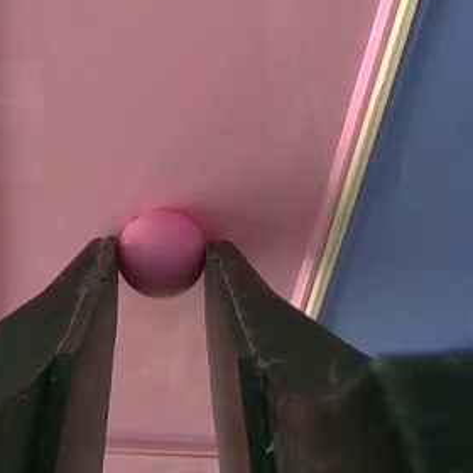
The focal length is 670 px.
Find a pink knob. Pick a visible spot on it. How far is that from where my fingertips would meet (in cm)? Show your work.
Where the fingertips would meet: pixel (160, 249), depth ≈ 14.9 cm
Pink knob: pixel (163, 245), depth ≈ 13.6 cm
Ahead = object depth - fingertip depth = 13.6 - 14.9 = -1.3 cm
Right of the fingertips ≈ 0.1 cm
Down from the fingertips ≈ -0.2 cm
Distance = √(ahead² + right² + down²) = √((-1.3)² + 0.1² + (-0.2)²) = 1.3 cm
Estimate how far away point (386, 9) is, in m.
0.118
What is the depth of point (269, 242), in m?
0.148
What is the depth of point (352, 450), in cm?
3.9
